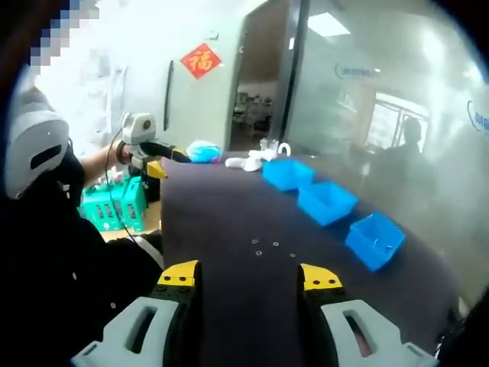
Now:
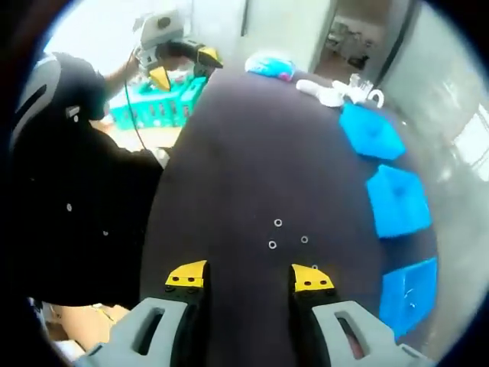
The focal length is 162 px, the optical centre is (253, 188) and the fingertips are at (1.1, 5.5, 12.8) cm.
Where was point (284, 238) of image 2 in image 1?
[265, 247]
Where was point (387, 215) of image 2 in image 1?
[322, 212]
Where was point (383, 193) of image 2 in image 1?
[312, 203]
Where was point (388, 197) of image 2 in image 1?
[317, 203]
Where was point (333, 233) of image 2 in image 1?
[291, 235]
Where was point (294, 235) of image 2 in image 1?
[269, 244]
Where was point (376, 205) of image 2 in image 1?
[310, 211]
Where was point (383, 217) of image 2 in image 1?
[320, 214]
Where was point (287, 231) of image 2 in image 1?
[263, 243]
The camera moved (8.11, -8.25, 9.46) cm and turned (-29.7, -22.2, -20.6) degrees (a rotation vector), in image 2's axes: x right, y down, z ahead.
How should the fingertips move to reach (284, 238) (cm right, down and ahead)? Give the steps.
In image 1: (265, 247)
Lens distortion: small
Without the rotation = (265, 247) rotated by (29.7, 22.2, 20.6) degrees = (323, 175)
Shift in y = 175 - 238 = -63 px
Pixels from centre = 175 - 188 = -13 px
Depth = (focal length * move down - pixels from centre * move ahead) / shift = (162 * (-8.25) - (-13) * 9.46) / (-63) = (-1336.5 - (-122.98)) / (-63) = -1213.52 / (-63) = 19.3 cm
Right of the camera ≈ 3.9 cm
Down from the camera ≈ 6.3 cm
From the fingertips = (right, down, depth) - fingertips = (3.9, 6.3, 19.3) - (1.1, 5.5, 12.8) = (2.8, 0.8, 6.5) cm
Between the fingers? no
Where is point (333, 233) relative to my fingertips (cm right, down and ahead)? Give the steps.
In image 1: (291, 235)
Lens distortion: large, but it mostly cancels out here
Without the rotation = (291, 235) rotated by (29.7, 22.2, 20.6) degrees = (358, 175)
Shift in y = 175 - 233 = -58 px
Pixels from centre = 175 - 188 = -13 px
Depth = (focal length * move down - pixels from centre * move ahead) / shift = (162 * (-8.25) - (-13) * 9.46) / (-58) = (-1336.5 - (-122.98)) / (-58) = -1213.52 / (-58) = 20.9 cm
Right of the camera ≈ 11.7 cm
Down from the camera ≈ 6.5 cm
From the fingertips = (right, down, depth) - fingertips = (11.7, 6.5, 20.9) - (1.1, 5.5, 12.8) = (10.6, 1.0, 8.1) cm
Between the fingers? no
